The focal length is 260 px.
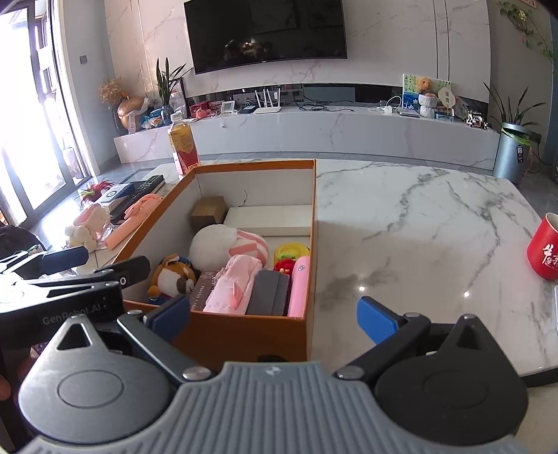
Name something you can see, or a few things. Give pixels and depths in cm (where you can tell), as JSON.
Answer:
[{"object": "orange box", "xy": [244, 332]}, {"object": "red mug", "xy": [544, 249]}, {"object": "tea bottle", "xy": [183, 147]}, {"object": "brown dog toy", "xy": [171, 276], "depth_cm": 30.3}, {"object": "white plush", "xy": [212, 244], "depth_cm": 33.9}]

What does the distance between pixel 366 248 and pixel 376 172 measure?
0.999ft

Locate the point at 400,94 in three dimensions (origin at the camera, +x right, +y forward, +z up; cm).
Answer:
(93.5, 167.5, 102.0)

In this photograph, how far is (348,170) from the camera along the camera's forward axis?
0.664 m

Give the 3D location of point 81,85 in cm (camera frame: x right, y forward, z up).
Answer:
(-195.6, 176.2, 143.4)

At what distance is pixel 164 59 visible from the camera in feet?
6.211

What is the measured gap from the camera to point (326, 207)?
0.529 metres

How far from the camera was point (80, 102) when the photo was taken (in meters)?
1.831

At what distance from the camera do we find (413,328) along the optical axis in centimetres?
7.7

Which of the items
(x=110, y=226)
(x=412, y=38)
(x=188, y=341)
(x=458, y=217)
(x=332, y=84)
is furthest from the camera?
(x=332, y=84)

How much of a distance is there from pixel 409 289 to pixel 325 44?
1.819 m

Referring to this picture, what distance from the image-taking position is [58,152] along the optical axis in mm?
1858

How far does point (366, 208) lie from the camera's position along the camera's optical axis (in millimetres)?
513

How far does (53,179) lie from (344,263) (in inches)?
112.99

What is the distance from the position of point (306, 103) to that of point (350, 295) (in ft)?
6.288

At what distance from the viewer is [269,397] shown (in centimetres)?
4.6

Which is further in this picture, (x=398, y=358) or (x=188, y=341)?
(x=188, y=341)

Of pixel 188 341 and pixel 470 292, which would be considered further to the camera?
pixel 470 292
